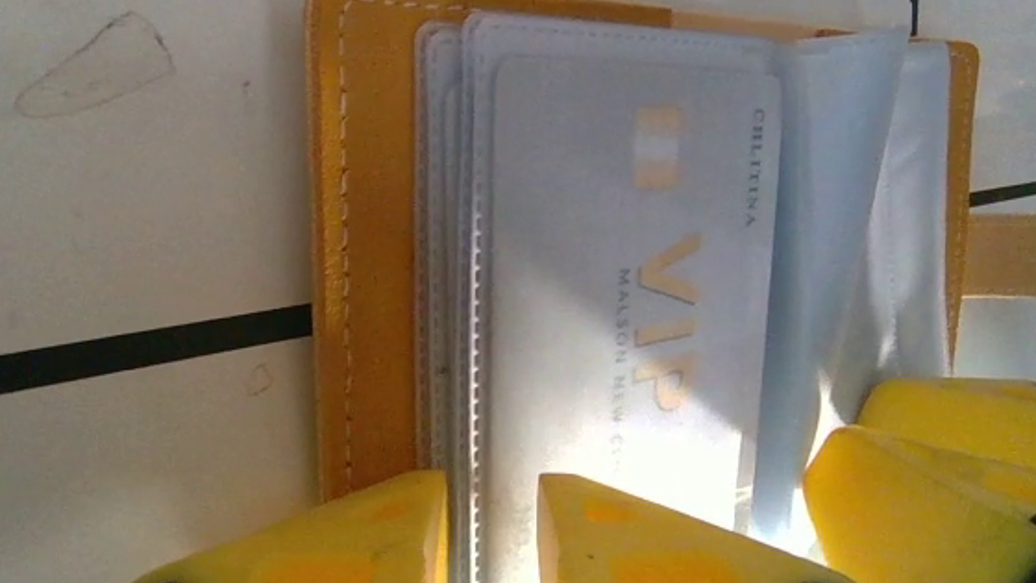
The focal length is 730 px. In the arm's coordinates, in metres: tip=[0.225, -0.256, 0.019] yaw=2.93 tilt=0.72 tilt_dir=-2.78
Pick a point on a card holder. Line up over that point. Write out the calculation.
Card holder: at (363, 256)
Going straight down, the gripper lands at: (488, 506)
Offset right in the image ≈ -0.014 m
Offset up in the image ≈ 0.034 m
Image right, in the arm's axes = (cos(yaw), sin(yaw)) = (cos(2.93), sin(2.93)) = (-0.978, 0.210)
Image up, in the arm's axes = (-sin(yaw), cos(yaw)) = (-0.210, -0.978)
Move = offset right × image right + offset up × image up = -0.014 × (-0.978, 0.210) + 0.034 × (-0.210, -0.978) = (0.007, -0.036) m
New position = tip + move = (0.225, -0.256) + (0.007, -0.036) = (0.232, -0.292) m
Length of the move = √(0.007² + (-0.036)²) = 0.037 m
Lined up already (within 0.02 m)? 0.037 ≥ 0.02, so no
